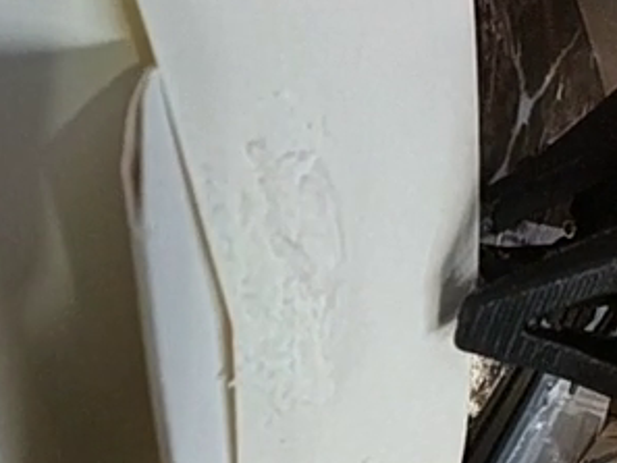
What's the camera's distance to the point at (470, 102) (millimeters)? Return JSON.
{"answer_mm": 177}
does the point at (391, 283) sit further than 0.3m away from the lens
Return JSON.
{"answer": false}
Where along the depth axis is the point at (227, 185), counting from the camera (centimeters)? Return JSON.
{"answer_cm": 10.4}
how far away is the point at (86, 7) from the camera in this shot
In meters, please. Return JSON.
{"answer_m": 0.076}
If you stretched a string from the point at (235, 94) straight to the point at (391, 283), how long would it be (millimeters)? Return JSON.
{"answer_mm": 70}
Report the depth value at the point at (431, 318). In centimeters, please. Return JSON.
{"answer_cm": 18.0}
